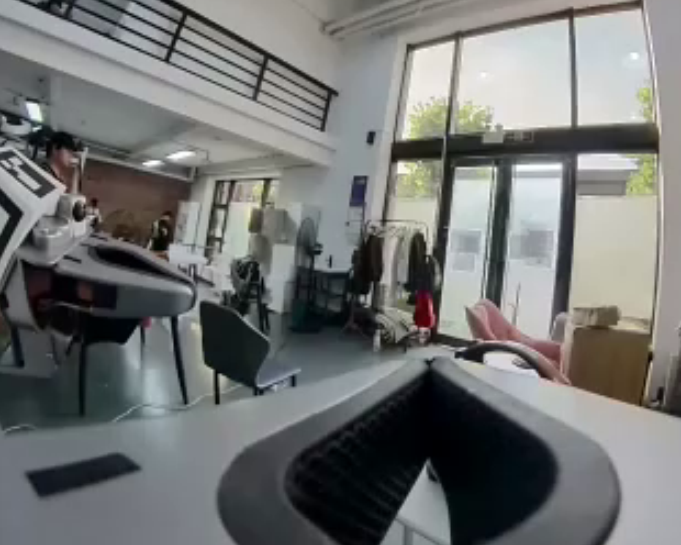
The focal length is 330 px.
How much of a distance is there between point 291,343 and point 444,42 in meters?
4.763

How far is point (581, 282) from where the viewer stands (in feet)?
9.588

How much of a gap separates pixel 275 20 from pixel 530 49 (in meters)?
3.917

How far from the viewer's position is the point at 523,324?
3.397 metres

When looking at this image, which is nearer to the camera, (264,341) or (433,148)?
(264,341)

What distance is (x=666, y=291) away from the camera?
211.7 centimetres

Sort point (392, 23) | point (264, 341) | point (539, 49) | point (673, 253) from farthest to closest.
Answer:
1. point (392, 23)
2. point (539, 49)
3. point (673, 253)
4. point (264, 341)

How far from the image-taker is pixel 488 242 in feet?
11.987

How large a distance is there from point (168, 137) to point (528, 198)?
5.983 meters

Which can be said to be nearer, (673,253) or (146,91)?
(673,253)

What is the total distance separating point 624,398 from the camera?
5.610ft

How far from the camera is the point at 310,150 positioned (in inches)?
201.36

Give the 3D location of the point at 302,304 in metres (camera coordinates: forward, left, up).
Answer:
(4.902, 0.546, -0.452)

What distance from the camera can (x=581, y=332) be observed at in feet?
6.040

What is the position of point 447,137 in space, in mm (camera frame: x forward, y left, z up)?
(4024, -1377, 1797)

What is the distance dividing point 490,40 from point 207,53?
12.885ft

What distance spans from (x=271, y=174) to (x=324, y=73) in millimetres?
2228

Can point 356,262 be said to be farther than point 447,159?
Yes

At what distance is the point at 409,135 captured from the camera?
15.045 feet

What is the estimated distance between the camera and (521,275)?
3.394 meters

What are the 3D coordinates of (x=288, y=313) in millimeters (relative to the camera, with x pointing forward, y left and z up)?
(5198, 774, -610)

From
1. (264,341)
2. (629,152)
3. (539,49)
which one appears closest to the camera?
(264,341)

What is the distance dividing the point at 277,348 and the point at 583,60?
4.897m
